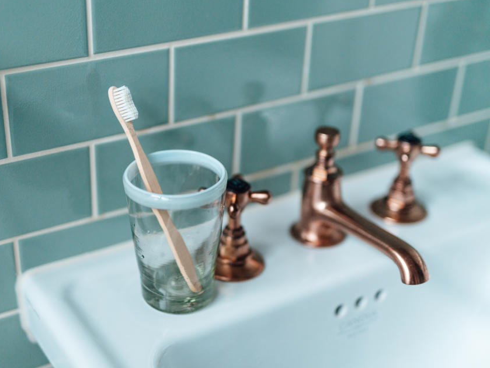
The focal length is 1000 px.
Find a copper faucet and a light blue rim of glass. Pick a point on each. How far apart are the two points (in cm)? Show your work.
Copper faucet: at (342, 217), depth ≈ 91.8 cm
Light blue rim of glass: at (179, 198), depth ≈ 77.7 cm
Offset across the image ≈ 14.7 cm
Depth offset = 91.8 - 77.7 = 14.1 cm
Total distance = sqrt(offset across the image^2 + depth offset^2) = sqrt(14.7^2 + 14.1^2) = 20.4 cm
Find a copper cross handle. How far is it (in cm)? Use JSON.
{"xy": [235, 235], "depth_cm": 89.2}
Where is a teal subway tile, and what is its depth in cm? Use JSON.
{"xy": [84, 99], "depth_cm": 83.9}
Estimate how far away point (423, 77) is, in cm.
104.2
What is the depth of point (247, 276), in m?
0.892
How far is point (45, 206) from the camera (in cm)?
86.1
